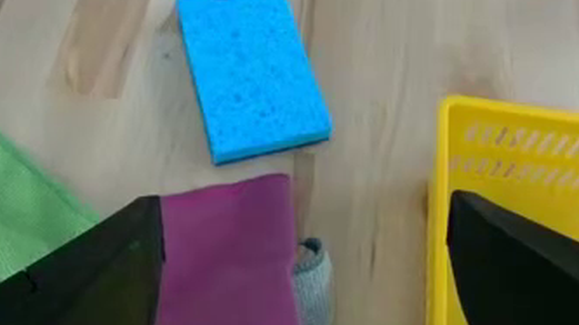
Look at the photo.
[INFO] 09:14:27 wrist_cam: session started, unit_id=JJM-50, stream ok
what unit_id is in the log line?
The unit_id is JJM-50.
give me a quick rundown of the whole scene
A wooden surface seen from above, with a blue sponge near the top and a yellow slotted plastic basket on the right. A green cloth, a magenta cloth and a small piece of grey fabric are on the left and toward the bottom. Two dark gripper fingers reach in from the lower left and right.
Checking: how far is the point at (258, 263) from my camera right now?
22 cm
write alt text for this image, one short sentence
Two dark gripper fingers over a wooden surface with a blue sponge, colored cloths and a yellow basket.
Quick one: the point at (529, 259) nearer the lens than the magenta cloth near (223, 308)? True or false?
True
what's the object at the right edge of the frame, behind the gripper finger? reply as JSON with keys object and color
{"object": "plastic basket", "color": "yellow"}
